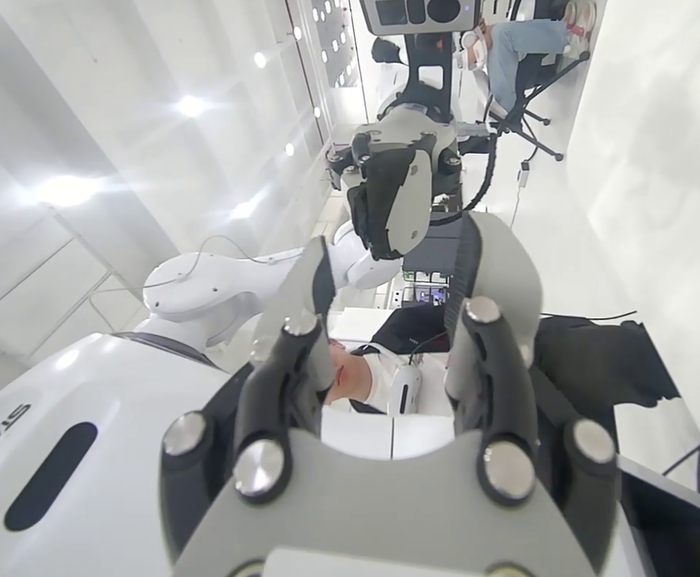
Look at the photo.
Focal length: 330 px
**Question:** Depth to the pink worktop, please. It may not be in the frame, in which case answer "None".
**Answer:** None

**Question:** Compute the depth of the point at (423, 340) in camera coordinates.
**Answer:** 1.04 m

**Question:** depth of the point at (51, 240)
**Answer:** 3.12 m

